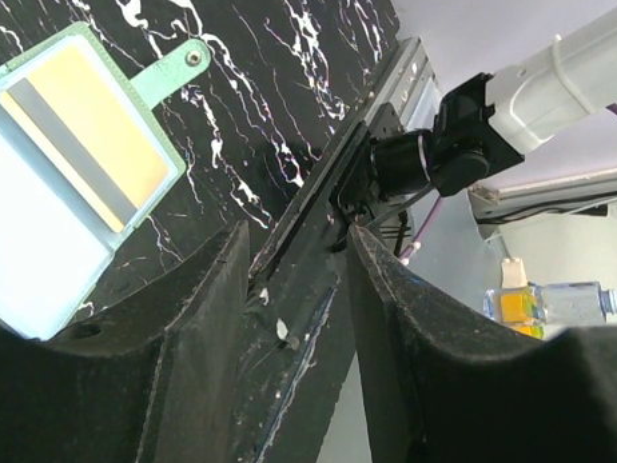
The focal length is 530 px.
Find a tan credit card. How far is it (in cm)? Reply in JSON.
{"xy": [64, 104], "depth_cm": 25.6}
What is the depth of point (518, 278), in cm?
86.9
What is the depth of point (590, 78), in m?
0.392
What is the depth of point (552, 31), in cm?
67.8
